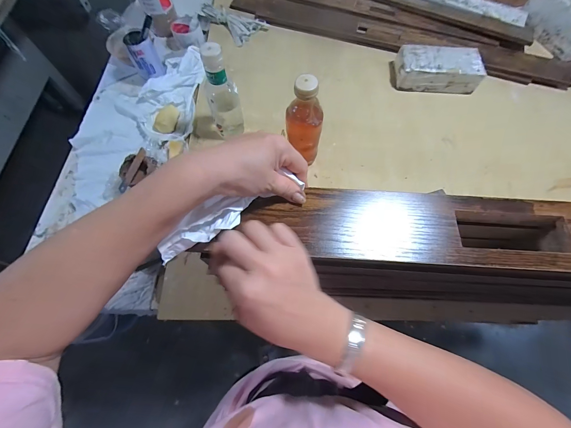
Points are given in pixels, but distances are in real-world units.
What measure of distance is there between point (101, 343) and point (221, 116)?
1189 millimetres

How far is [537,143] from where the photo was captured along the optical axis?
2.090 ft

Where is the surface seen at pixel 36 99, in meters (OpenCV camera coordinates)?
(-1.280, -0.587, 1.313)

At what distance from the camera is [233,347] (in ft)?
3.927

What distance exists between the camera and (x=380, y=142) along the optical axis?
2.034 ft

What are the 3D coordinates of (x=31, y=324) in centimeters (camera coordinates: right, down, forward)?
(-20.4, 8.9, 20.5)

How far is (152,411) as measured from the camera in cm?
106.8

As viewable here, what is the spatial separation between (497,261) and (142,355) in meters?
1.374

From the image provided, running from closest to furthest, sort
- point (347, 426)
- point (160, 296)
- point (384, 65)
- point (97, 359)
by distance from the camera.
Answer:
point (347, 426), point (160, 296), point (384, 65), point (97, 359)

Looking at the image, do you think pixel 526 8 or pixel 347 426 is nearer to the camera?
pixel 347 426

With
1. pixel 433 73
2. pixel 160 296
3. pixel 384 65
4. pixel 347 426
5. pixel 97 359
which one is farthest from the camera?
pixel 97 359

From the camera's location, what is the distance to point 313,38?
0.753 metres

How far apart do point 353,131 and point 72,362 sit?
4.634 ft

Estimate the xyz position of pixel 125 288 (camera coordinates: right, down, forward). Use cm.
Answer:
(-31.0, 14.5, 49.4)

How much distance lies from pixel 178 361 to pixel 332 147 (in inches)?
45.80

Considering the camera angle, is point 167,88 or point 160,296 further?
point 167,88

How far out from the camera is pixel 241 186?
24.5cm

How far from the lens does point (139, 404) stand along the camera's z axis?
106.7 cm

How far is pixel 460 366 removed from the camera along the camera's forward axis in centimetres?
22.9

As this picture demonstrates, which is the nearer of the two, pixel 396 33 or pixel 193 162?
pixel 193 162

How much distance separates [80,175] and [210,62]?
0.408 metres

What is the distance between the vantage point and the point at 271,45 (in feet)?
2.453

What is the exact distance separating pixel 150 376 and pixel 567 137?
1.654 metres
